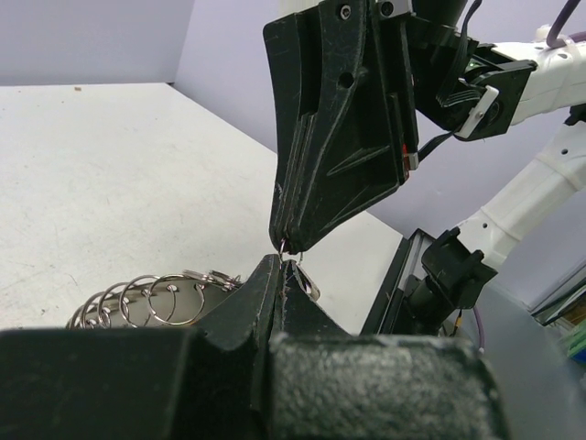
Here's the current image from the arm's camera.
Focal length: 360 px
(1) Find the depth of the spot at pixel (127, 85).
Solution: 80.3 cm
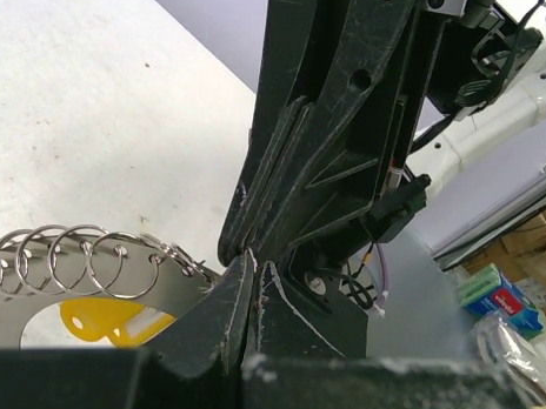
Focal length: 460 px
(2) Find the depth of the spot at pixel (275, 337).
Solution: 8.3 cm
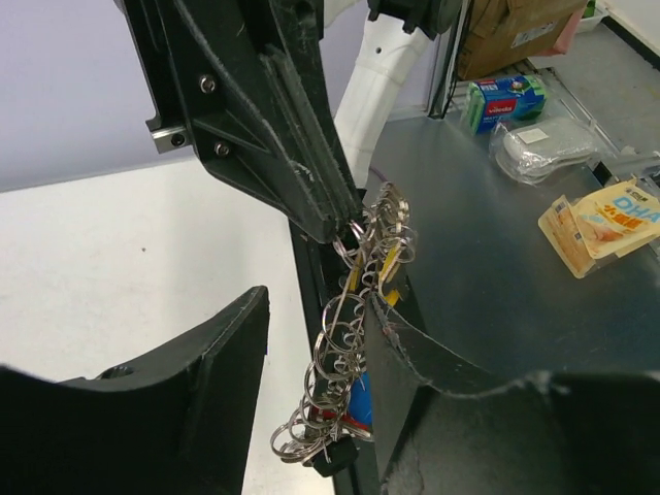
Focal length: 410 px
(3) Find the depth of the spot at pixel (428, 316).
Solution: 56.7 cm
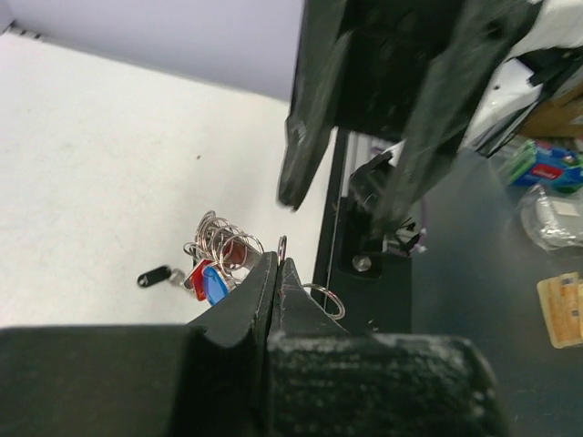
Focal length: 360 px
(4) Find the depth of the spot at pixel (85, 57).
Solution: 72.1 cm
